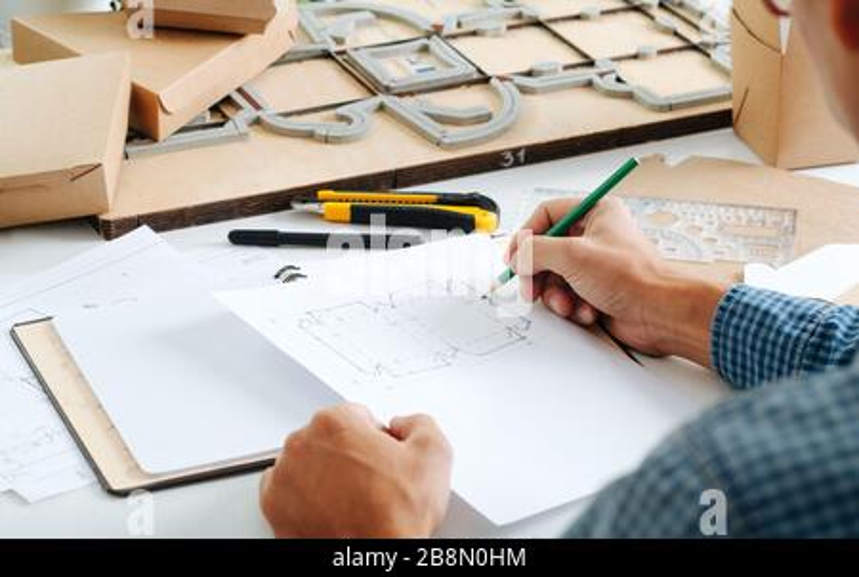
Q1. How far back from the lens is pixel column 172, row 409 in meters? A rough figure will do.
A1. 1.3 metres

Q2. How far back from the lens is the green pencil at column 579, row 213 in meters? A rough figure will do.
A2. 1.5 metres

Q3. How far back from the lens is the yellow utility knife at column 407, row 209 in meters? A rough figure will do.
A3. 1.6 metres

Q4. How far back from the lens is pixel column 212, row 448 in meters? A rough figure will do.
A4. 1.3 metres

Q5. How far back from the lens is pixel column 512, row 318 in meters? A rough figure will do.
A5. 1.4 metres

